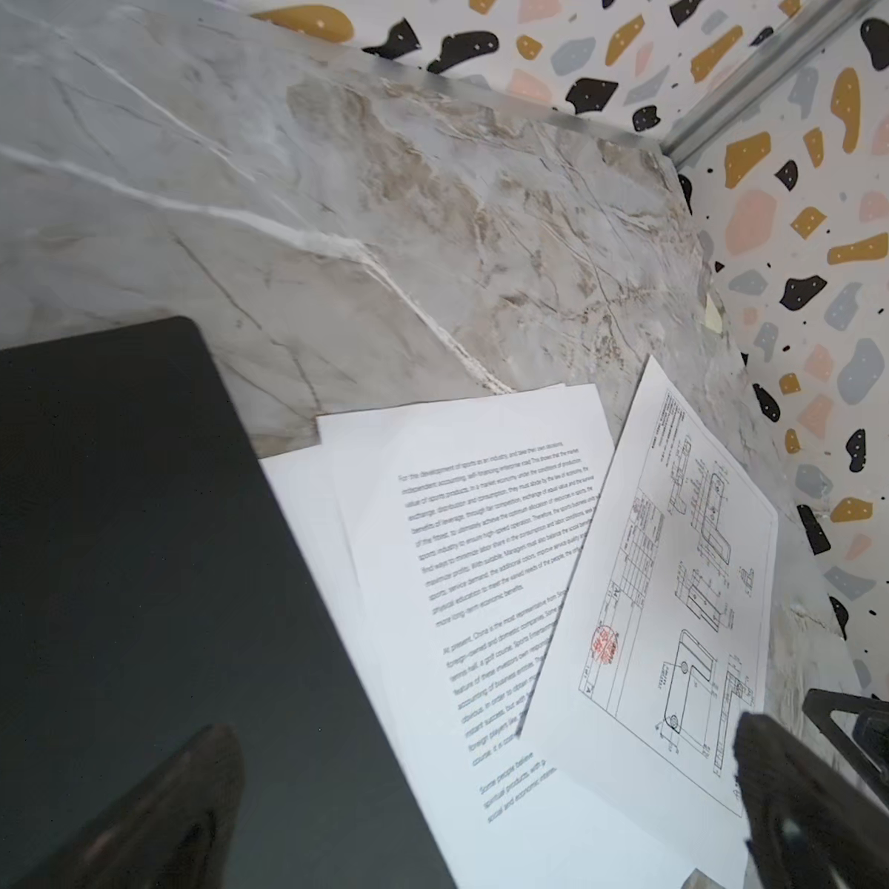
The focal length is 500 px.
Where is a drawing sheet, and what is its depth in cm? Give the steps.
Location: (655, 664)
Endpoints: (631, 817), (676, 390)
Apparent size = √((676 - 631)² + (817 - 390)²) = 429 px
True size ≈ 29.1 cm
Distance from the camera = focal length · true size / apparent size = 500 · 29.1 / 429 = 33.9 cm
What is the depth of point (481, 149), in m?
0.35
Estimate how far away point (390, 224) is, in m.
0.29
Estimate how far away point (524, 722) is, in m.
0.26
